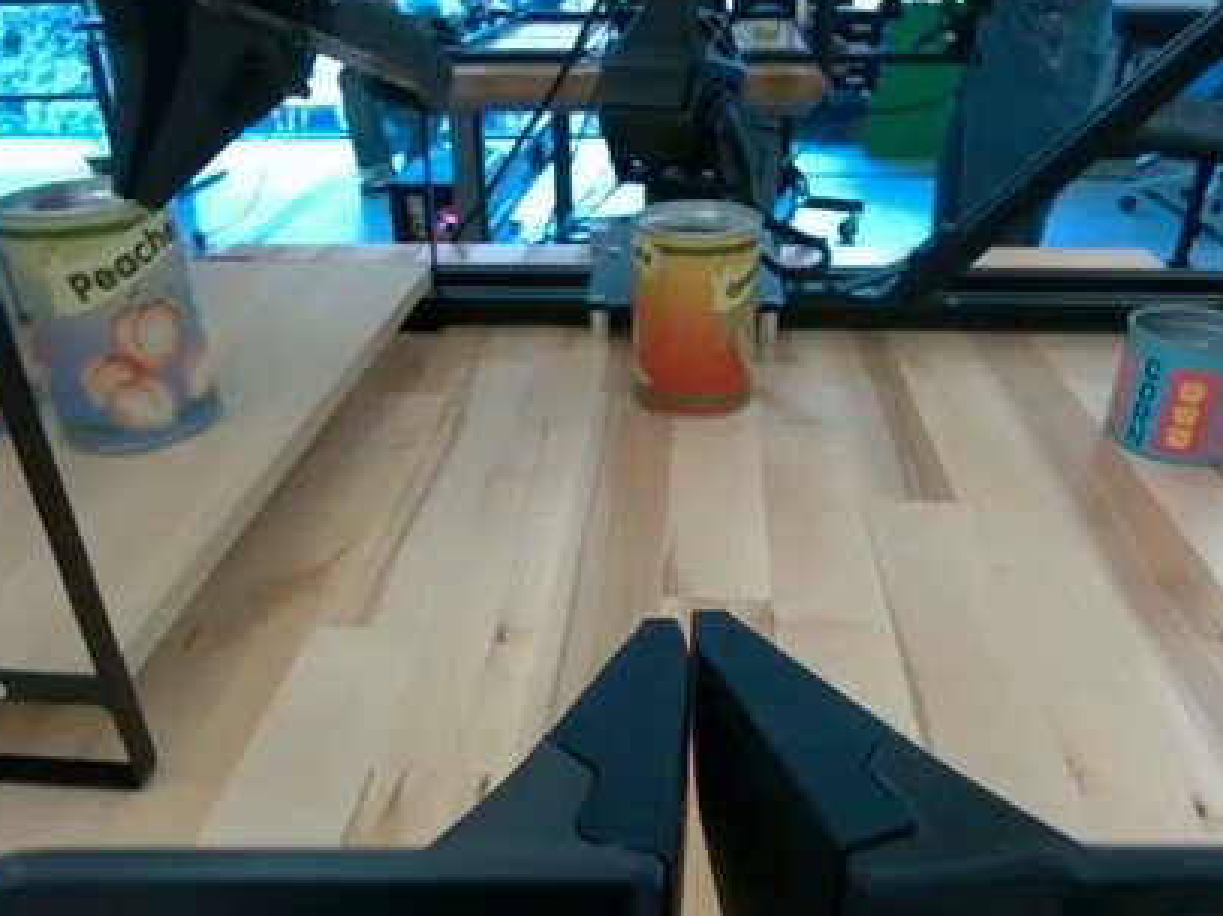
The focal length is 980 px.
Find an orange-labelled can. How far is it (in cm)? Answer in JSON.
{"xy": [697, 236], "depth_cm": 48.0}
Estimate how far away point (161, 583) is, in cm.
32.5
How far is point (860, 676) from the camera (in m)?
0.344
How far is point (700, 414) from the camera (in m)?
0.526
